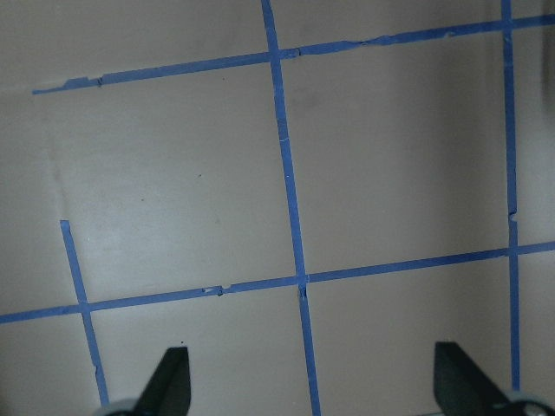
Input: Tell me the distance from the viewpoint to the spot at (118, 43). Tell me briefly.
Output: Around 40.4 cm.
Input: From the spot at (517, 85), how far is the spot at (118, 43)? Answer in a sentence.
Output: I get 41.0 cm.
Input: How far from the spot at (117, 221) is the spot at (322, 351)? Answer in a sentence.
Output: I'd say 27.4 cm.
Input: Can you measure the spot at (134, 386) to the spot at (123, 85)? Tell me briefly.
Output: ~34.2 cm
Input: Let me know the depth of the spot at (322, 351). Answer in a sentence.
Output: I'd say 46.9 cm.
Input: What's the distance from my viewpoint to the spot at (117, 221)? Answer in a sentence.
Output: It's 43.7 cm away.
